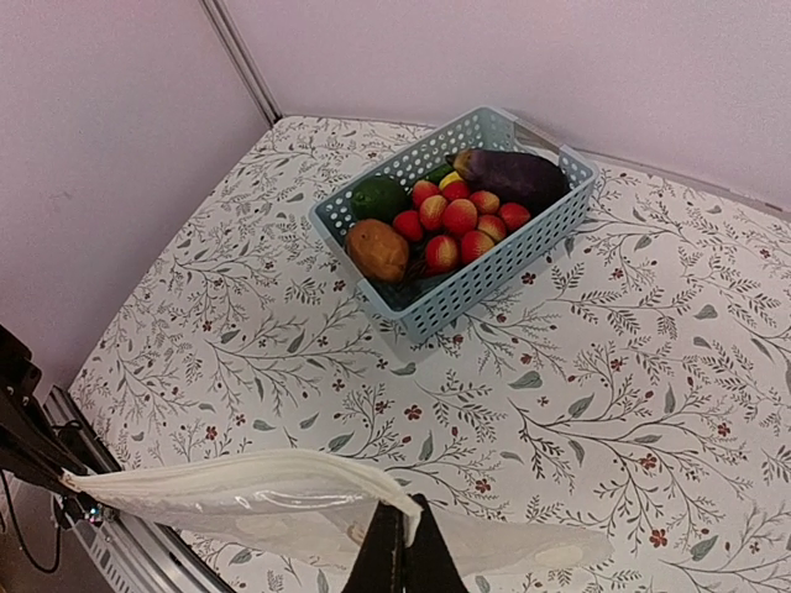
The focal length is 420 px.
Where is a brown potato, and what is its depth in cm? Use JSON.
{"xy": [377, 247], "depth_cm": 45.0}
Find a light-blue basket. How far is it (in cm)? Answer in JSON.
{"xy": [427, 305], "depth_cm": 40.9}
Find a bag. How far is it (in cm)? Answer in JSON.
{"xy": [303, 505], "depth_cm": 10.7}
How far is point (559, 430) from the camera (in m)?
0.374
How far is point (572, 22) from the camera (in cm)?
41.6
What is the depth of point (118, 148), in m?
0.604
